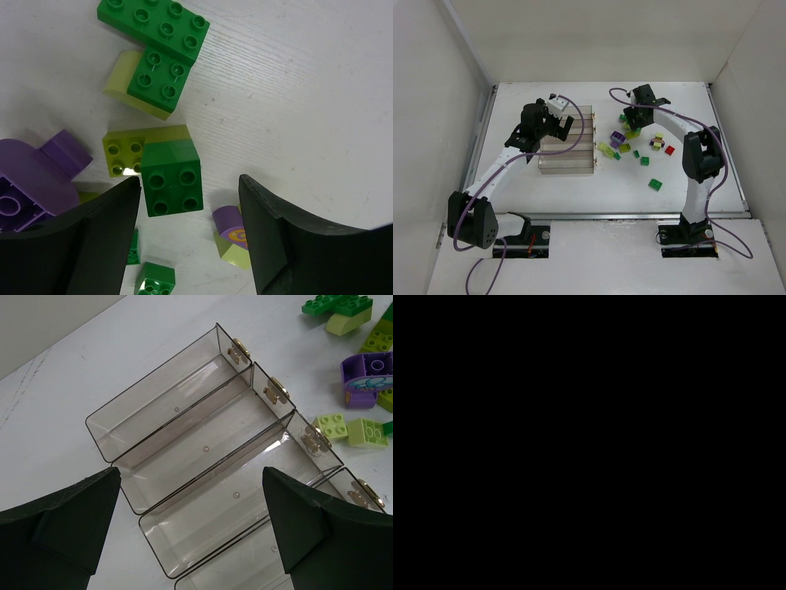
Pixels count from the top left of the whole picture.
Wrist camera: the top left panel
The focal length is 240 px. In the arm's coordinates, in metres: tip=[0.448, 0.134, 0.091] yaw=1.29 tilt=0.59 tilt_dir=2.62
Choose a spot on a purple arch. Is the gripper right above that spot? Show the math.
Purple arch: at (30, 184)
Where the gripper would land: (189, 180)
Gap right in the image ≈ -0.092 m
Gap up in the image ≈ 0.003 m
Image right, in the arm's axes = (cos(yaw), sin(yaw)) = (cos(1.29), sin(1.29)) = (0.277, 0.961)
Image up, in the arm's axes = (-sin(yaw), cos(yaw)) = (-0.961, 0.277)
Move = gap right × image right + gap up × image up = -0.092 × (0.277, 0.961) + 0.003 × (-0.961, 0.277) = (-0.028, -0.088) m
New position = tip + move = (0.448, 0.134) + (-0.028, -0.088) = (0.420, 0.046) m
Distance to move = √((-0.028)² + (-0.088)²) = 0.092 m
Lined up (within 0.02 m)? 0.092 ≥ 0.02, so no
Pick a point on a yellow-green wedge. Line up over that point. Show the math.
Yellow-green wedge: at (123, 74)
Where the gripper would land: (189, 180)
Gap right in the image ≈ -0.038 m
Gap up in the image ≈ 0.063 m
Image right, in the arm's axes = (cos(yaw), sin(yaw)) = (cos(1.29), sin(1.29)) = (0.277, 0.961)
Image up, in the arm's axes = (-sin(yaw), cos(yaw)) = (-0.961, 0.277)
Move = gap right × image right + gap up × image up = -0.038 × (0.277, 0.961) + 0.063 × (-0.961, 0.277) = (-0.071, -0.019) m
New position = tip + move = (0.448, 0.134) + (-0.071, -0.019) = (0.377, 0.115) m
Distance to move = √((-0.071)² + (-0.019)²) = 0.073 m
Lined up before moving (within 0.02 m)? 0.073 ≥ 0.02, so no
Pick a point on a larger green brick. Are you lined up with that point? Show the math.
Larger green brick: at (155, 23)
Where the gripper would land: (189, 180)
Gap right in the image ≈ -0.016 m
Gap up in the image ≈ 0.092 m
Image right, in the arm's axes = (cos(yaw), sin(yaw)) = (cos(1.29), sin(1.29)) = (0.277, 0.961)
Image up, in the arm's axes = (-sin(yaw), cos(yaw)) = (-0.961, 0.277)
Move = gap right × image right + gap up × image up = -0.016 × (0.277, 0.961) + 0.092 × (-0.961, 0.277) = (-0.093, 0.010) m
New position = tip + move = (0.448, 0.134) + (-0.093, 0.010) = (0.355, 0.144) m
Distance to move = √((-0.093)² + 0.010²) = 0.094 m
Lined up (within 0.02 m)? 0.094 ≥ 0.02, so no
